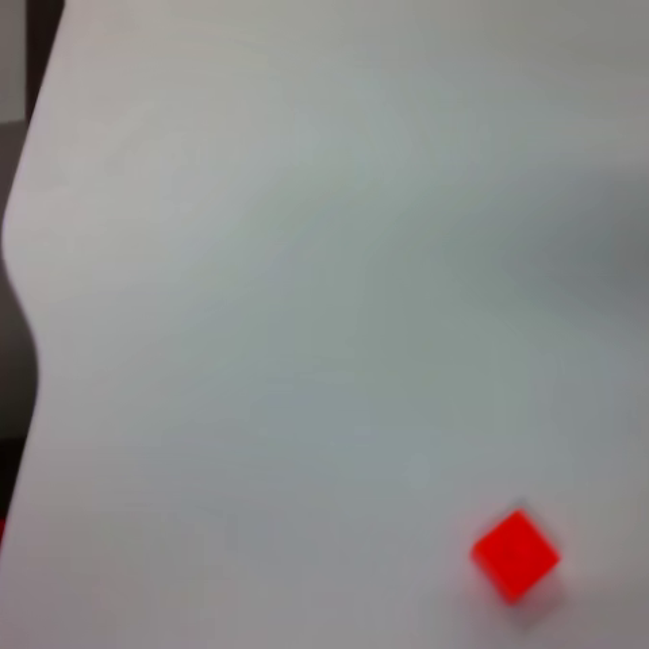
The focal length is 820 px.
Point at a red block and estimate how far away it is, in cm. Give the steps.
Pixel: (514, 555)
Edges: (488, 578), (541, 534)
Size in the image = √((541 - 488)² + (578 - 534)²) = 69 px
True size ≈ 1.7 cm
Distance = focal length · true size / size in the image = 820 · 1.7 / 69 = 20.2 cm
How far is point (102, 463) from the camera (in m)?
0.22
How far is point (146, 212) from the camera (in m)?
0.26
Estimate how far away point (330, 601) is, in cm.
20.2
